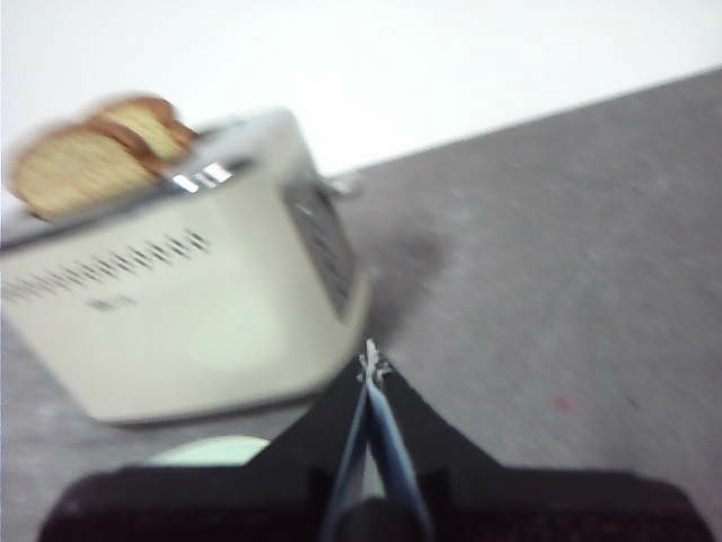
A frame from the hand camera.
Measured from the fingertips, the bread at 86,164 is 271 mm away.
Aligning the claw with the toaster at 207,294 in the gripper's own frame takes 103 mm left and 59 mm down.
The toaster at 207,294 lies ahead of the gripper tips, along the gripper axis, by 181 mm.
